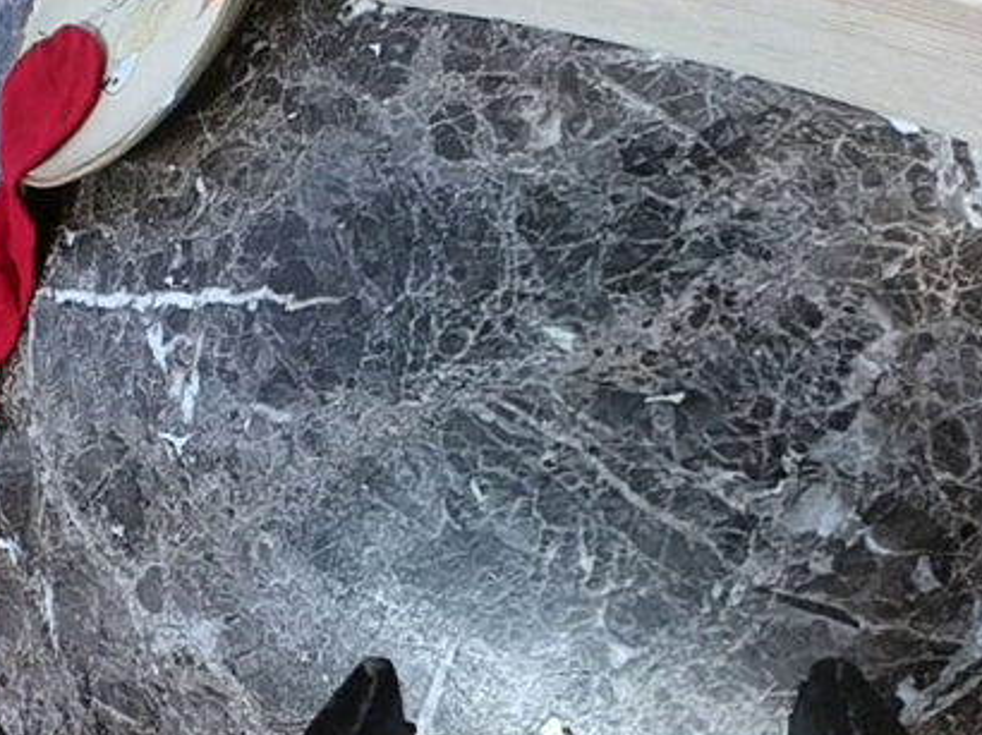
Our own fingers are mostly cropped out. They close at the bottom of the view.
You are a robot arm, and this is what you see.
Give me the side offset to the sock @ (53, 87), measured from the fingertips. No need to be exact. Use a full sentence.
Measured left/right from the fingertips, the sock @ (53, 87) sits 24 centimetres to the left.
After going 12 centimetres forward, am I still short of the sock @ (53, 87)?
Yes.
